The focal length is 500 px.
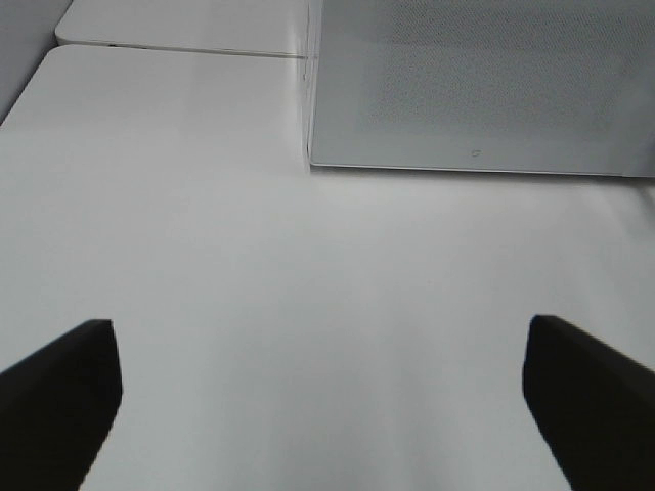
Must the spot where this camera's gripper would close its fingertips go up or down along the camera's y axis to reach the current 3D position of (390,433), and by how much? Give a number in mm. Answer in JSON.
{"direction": "down", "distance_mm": 113}

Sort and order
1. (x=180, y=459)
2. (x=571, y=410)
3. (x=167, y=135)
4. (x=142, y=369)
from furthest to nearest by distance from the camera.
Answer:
(x=167, y=135), (x=142, y=369), (x=180, y=459), (x=571, y=410)

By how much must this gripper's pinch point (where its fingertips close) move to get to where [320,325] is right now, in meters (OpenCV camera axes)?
(-0.004, 0.050, 0.281)

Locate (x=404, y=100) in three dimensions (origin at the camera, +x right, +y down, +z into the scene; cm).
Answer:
(6.9, -10.7, 44.3)

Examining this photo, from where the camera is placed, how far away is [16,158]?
1.661 feet

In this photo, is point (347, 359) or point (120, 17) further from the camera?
point (120, 17)

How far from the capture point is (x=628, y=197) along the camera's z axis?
521 mm

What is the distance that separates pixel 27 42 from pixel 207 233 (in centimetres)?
35.2

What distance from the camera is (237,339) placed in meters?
0.390

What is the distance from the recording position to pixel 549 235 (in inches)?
18.89

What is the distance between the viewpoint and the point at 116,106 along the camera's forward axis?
1.879 feet

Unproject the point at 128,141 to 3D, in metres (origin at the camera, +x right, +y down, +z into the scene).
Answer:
(-0.207, -0.086, 0.535)

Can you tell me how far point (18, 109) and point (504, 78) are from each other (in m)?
0.501

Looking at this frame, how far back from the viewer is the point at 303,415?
0.354 meters

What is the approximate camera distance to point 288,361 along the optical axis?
1.248 feet

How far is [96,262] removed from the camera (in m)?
0.429

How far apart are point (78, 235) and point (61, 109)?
7.57 inches

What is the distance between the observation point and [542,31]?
1.295ft

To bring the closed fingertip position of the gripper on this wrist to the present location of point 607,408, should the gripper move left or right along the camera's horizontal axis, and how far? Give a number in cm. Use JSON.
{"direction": "right", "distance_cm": 5.1}

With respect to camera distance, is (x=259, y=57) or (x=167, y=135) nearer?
(x=167, y=135)

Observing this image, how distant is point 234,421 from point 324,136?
0.845ft

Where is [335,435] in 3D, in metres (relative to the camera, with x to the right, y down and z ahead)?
(0.007, 0.145, 0.347)

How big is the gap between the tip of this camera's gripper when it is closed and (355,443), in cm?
25.3

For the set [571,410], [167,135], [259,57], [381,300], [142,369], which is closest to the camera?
[571,410]

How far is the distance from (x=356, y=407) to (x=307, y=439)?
0.041m

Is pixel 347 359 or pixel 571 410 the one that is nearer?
pixel 571 410

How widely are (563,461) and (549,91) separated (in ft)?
1.297
